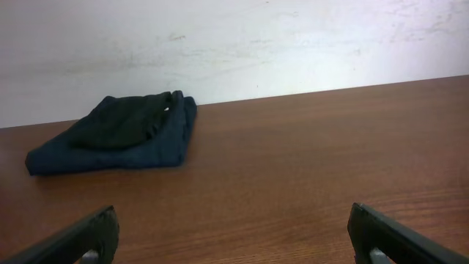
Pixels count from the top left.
Input: In which direction and by how much should the end effector translate sideways to align with the dark fabric near (x=56, y=158)? (in m)
Output: Left 0.297 m
Input: How far ahead of the fingertips is the dark fabric near (x=56, y=158), measured along the gripper's pointing direction? (in m)
Output: 0.259 m
